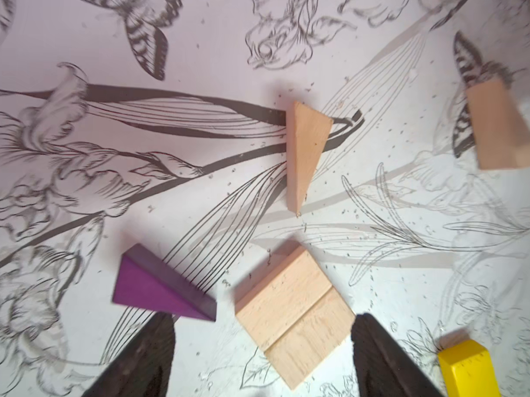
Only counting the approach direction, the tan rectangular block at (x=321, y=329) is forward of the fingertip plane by 0.060m.
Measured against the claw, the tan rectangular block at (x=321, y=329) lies right.
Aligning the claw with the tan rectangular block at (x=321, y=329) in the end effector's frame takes 0.035m right and 0.085m down.
